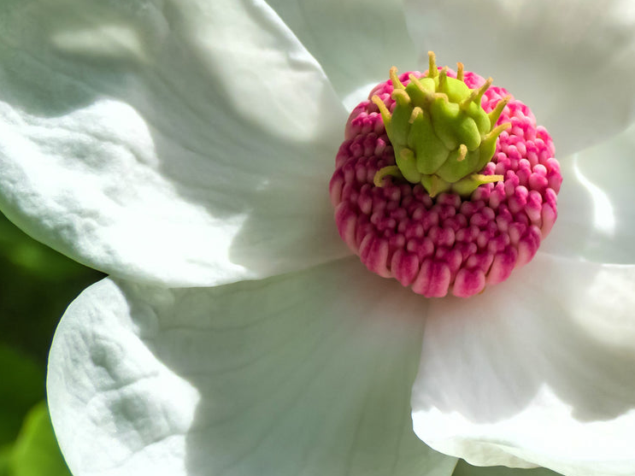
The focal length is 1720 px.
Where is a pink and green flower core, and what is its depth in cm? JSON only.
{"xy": [443, 183], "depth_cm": 17.6}
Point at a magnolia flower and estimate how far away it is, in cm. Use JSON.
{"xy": [255, 133], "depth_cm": 17.3}
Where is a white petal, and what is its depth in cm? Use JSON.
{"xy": [246, 417], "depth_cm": 16.3}
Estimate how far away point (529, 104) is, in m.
0.181
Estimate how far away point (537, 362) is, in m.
0.172
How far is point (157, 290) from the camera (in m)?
0.162
